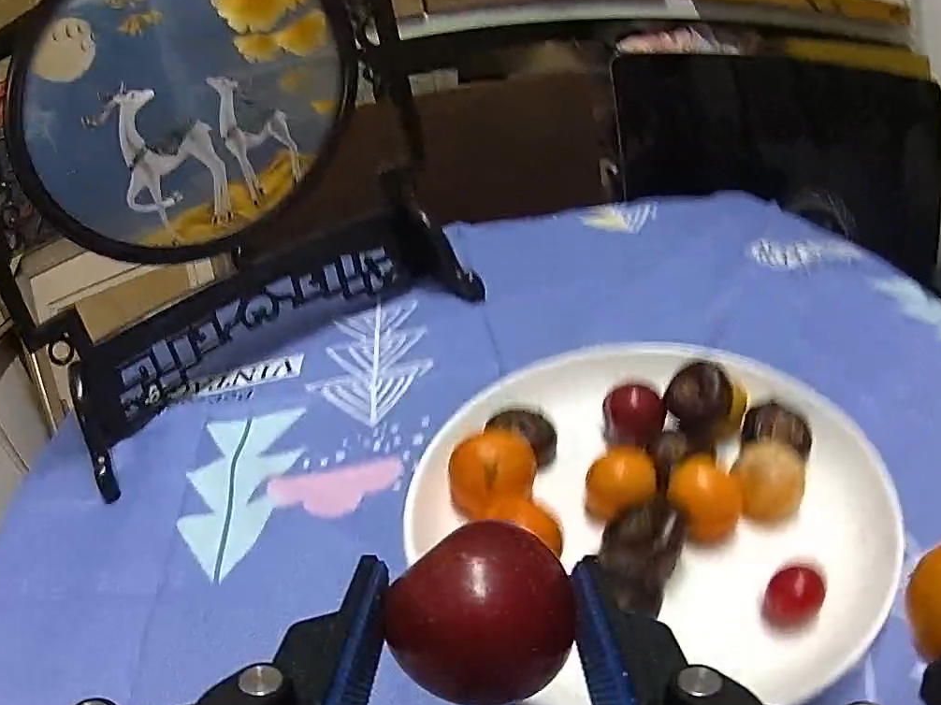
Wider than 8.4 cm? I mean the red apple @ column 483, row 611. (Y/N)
N
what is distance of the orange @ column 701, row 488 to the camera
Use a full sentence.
The orange @ column 701, row 488 lies at roughly 26.0 cm from the camera.
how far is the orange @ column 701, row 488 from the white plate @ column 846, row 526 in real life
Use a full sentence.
The actual distance between the white plate @ column 846, row 526 and the orange @ column 701, row 488 is close to 9.1 cm.
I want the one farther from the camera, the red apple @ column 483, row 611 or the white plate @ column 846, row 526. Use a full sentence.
Of the red apple @ column 483, row 611 and the white plate @ column 846, row 526, the camera is farther from the white plate.
